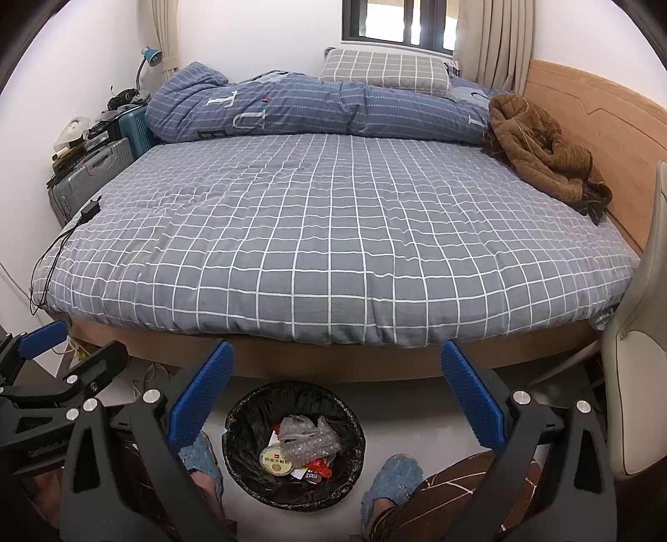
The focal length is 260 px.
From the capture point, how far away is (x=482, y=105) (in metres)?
0.872

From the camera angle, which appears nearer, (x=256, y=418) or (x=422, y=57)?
(x=256, y=418)

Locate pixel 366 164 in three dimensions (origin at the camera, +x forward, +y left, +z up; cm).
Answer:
(68.0, -7.5, 30.4)

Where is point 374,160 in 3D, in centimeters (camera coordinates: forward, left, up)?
(71.6, -10.3, 33.5)

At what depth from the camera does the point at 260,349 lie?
40.6cm

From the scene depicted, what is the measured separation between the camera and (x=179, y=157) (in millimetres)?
801

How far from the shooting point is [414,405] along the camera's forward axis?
0.683 metres

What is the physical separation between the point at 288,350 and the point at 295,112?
0.872 m

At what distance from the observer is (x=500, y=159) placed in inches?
33.25

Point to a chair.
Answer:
(637, 354)

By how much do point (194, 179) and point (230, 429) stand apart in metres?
0.641

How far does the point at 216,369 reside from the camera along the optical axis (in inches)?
3.60

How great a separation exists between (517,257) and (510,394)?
420mm

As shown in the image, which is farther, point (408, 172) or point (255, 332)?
point (408, 172)

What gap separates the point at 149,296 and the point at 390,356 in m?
0.422

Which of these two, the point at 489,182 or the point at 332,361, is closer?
the point at 332,361

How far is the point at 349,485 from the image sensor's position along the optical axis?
34.5 centimetres

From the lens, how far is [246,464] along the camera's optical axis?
41.1cm
